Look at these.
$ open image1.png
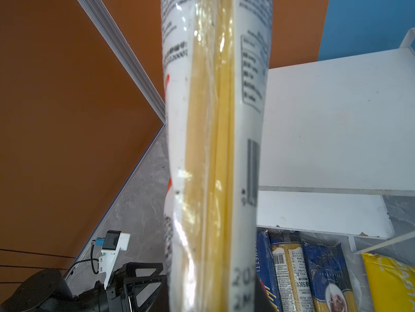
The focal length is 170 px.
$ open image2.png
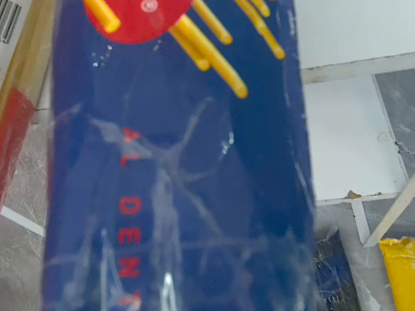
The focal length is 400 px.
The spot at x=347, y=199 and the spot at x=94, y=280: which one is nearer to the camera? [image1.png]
The spot at x=347, y=199

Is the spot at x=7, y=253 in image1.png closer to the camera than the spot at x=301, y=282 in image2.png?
No

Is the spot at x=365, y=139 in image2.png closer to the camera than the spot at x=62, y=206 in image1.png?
Yes

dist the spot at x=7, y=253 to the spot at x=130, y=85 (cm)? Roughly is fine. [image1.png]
Around 59 cm

